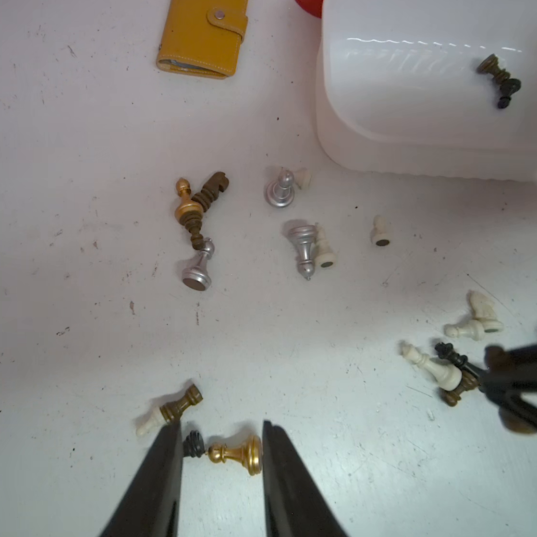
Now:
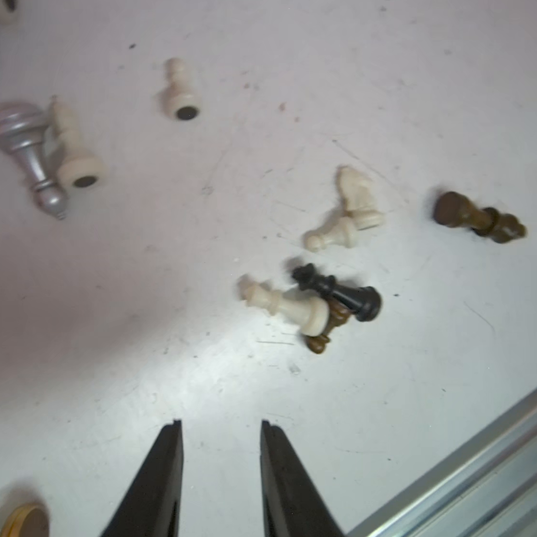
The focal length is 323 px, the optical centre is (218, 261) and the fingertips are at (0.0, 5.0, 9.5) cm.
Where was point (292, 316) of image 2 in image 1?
[434, 373]
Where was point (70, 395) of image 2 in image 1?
[288, 378]
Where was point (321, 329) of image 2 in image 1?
[455, 386]
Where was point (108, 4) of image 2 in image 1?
[348, 188]
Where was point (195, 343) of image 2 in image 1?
[365, 372]
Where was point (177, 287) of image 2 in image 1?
[360, 335]
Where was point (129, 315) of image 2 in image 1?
[330, 343]
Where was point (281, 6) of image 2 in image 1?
[439, 200]
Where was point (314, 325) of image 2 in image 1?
[450, 382]
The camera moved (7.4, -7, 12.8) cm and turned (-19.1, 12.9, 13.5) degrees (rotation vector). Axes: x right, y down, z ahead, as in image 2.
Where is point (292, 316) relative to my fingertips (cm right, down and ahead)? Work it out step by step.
Match in image 1: (434, 373)
Lens distortion: small, but non-square pixels can throw off triangulation
Estimated depth ≈ 15.9 cm
Right of the camera ≈ 3.6 cm
Down from the camera ≈ 2.5 cm
Offset = (right, down, depth) - fingertips = (3.6, 2.5, 15.9) - (0.0, 5.0, 9.5) = (3.6, -2.5, 6.4) cm
Between the fingers? no
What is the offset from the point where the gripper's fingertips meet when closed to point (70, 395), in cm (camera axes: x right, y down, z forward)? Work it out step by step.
Match in image 1: (288, 378)
Lens distortion: small
Without the rotation = (288, 378) rotated by (19.1, -12.9, -13.5) degrees = (224, 255)
Parallax in x = 224 - 70 = 154 px
Pixels from centre = 224 - 218 = 6 px
Depth = (focal length * move right - pixels from centre * move ahead) / parallax = (323 * 7.4 - 6 * 12.8) / 154 = (2390.2 - 76.8) / 154 = 2313.4 / 154 = 15.0 cm
Right of the camera ≈ -6.9 cm
Down from the camera ≈ 5.8 cm
Offset = (right, down, depth) - fingertips = (-6.9, 5.8, 15.0) - (0.0, 5.0, 9.5) = (-6.9, 0.8, 5.5) cm
Between the fingers? no
